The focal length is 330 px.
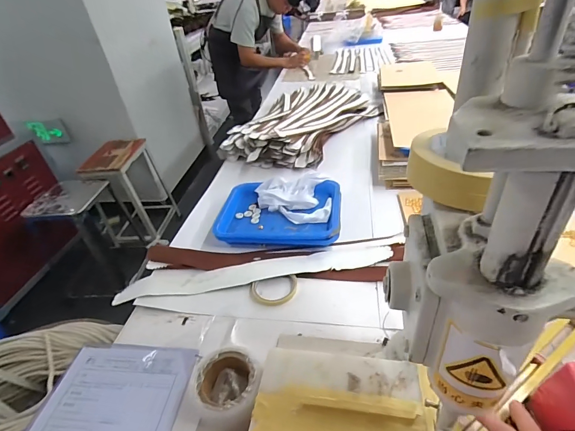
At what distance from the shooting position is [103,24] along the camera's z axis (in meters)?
1.434

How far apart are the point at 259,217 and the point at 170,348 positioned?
0.344 meters

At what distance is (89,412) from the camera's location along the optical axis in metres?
0.486

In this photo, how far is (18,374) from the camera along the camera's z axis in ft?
2.539

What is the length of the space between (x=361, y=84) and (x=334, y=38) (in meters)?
0.835

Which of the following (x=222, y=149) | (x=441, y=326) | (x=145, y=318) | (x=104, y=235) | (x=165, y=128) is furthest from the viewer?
(x=165, y=128)

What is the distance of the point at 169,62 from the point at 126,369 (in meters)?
1.850

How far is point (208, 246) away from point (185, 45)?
1.803m

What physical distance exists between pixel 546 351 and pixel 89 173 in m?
1.639

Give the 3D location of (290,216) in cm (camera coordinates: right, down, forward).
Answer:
(0.6, 0.1, 76.4)

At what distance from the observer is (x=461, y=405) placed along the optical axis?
259 mm

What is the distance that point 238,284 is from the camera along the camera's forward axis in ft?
2.152

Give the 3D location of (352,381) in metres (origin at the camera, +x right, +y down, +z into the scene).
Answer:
(0.084, 0.215, 0.430)

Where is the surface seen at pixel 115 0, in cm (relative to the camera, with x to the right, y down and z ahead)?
(-77.8, -97.5, 149.7)

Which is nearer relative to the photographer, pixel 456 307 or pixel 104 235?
pixel 456 307

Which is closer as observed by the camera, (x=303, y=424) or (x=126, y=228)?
(x=303, y=424)

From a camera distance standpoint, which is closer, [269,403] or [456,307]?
[456,307]

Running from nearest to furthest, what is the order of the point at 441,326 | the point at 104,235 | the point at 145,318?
the point at 441,326 → the point at 145,318 → the point at 104,235

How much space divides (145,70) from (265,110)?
2.652 ft

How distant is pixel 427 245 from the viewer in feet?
0.866

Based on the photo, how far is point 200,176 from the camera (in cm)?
232.1

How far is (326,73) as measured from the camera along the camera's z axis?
1.709m

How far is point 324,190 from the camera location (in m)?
0.820
